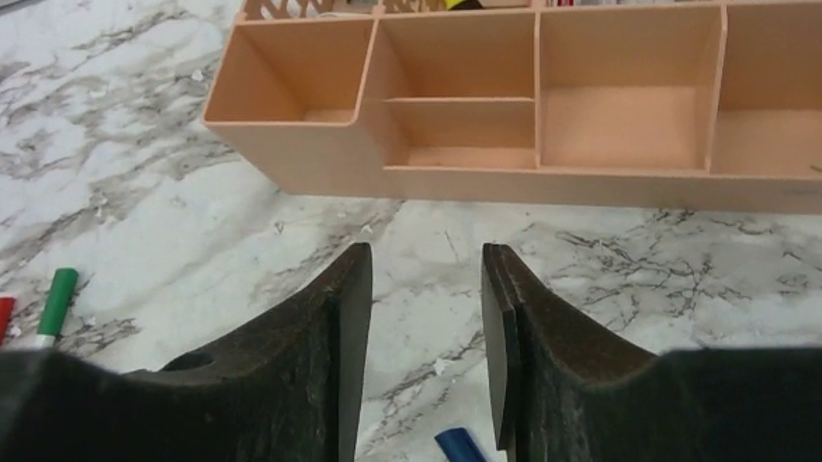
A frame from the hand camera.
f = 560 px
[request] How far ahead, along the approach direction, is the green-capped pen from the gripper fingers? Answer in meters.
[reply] 0.090 m
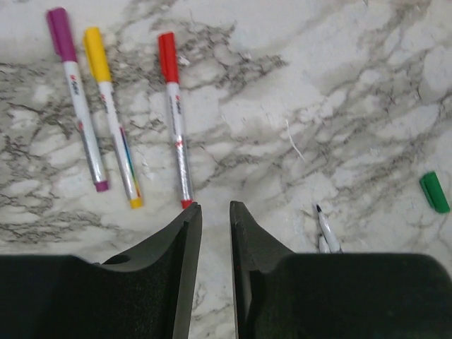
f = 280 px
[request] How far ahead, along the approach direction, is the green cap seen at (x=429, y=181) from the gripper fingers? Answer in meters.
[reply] 0.078 m
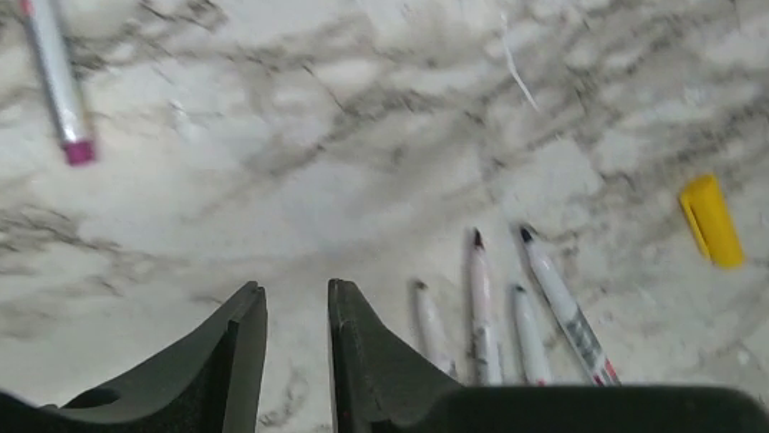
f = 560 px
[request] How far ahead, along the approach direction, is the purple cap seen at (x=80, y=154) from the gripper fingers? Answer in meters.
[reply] 0.055 m
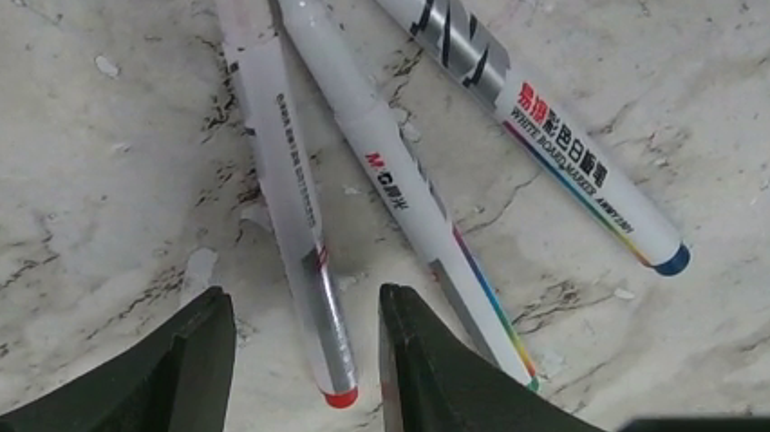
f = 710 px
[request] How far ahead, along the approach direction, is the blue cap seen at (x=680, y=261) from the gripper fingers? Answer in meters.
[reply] 0.011 m
